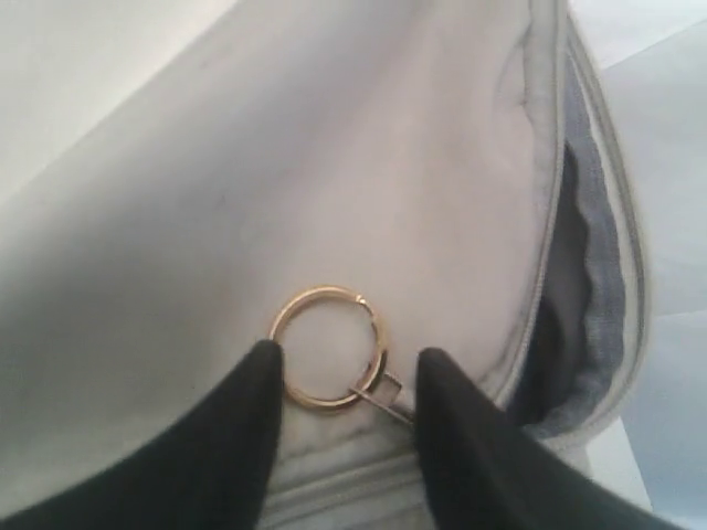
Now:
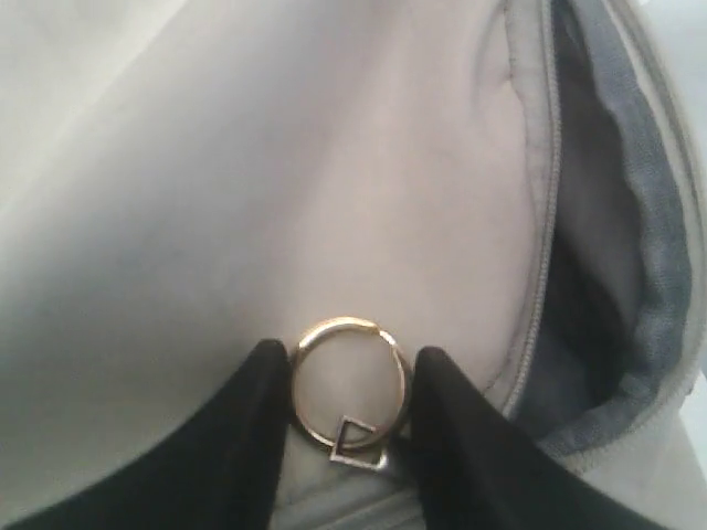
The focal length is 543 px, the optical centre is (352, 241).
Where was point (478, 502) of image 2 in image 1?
on the gripper
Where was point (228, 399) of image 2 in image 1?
on the gripper
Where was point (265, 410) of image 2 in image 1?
on the gripper
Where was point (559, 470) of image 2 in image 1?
on the gripper
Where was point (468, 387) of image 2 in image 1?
on the gripper
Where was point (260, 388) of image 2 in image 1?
on the gripper
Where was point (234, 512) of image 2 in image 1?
on the gripper
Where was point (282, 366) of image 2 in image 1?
on the gripper
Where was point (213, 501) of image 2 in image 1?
on the gripper
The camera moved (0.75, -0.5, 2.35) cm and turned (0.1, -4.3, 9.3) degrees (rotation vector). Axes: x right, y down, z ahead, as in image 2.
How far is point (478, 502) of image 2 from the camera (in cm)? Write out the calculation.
Match in image 1: it moves with the camera, so can't triangulate
Estimated depth ≈ 7.2 cm
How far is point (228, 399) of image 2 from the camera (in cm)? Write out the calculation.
Match in image 1: it moves with the camera, so can't triangulate
Estimated depth ≈ 9.0 cm
